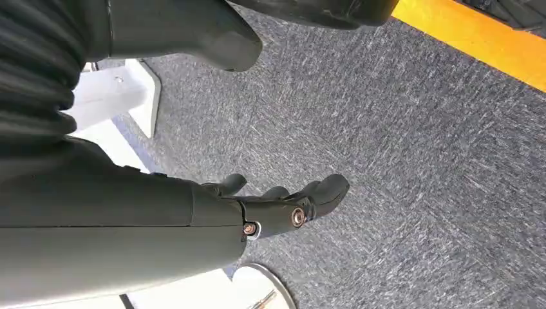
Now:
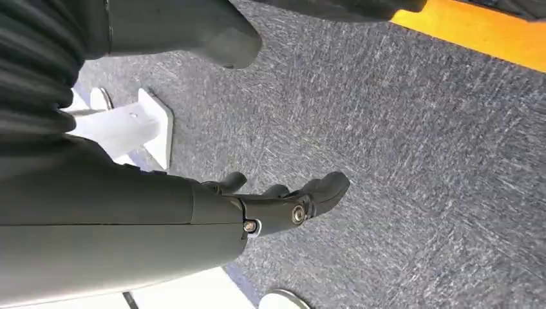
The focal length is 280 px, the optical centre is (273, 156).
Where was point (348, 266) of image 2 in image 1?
[320, 246]
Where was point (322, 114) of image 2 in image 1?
[310, 98]
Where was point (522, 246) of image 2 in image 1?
[478, 240]
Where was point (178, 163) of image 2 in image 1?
[162, 132]
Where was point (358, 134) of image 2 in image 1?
[342, 122]
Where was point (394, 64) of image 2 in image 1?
[384, 56]
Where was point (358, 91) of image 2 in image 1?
[347, 79]
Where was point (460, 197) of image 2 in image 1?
[430, 190]
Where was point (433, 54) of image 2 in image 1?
[422, 50]
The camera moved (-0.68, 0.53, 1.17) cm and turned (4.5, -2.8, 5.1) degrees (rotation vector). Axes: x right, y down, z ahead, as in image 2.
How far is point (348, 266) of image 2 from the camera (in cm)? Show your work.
Same point in image 1: (320, 246)
Lens distortion: small
With the camera's turn undone = (320, 246) rotated by (-4.5, 2.8, -5.1) degrees = (345, 267)
Disparity in x = 345 - 348 = -3 px, too small to triangulate
Depth ≈ 87.8 cm
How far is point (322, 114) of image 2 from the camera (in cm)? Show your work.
Same point in image 1: (310, 98)
Lens distortion: small
With the camera's turn undone = (310, 98) rotated by (-4.5, 2.8, -5.1) degrees = (319, 117)
Disparity in x = 319 - 322 = -3 px, too small to triangulate
Depth ≈ 79.4 cm
